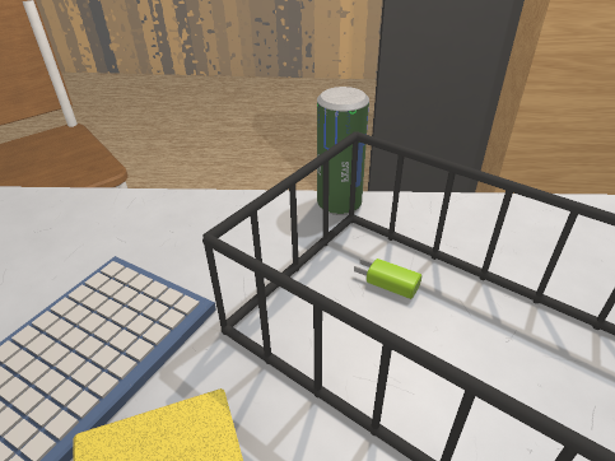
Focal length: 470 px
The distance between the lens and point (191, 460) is 30 cm.
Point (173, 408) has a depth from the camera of 33 cm.
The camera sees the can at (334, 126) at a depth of 48 cm.
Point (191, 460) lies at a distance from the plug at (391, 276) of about 23 cm.
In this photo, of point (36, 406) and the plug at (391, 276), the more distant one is the plug at (391, 276).
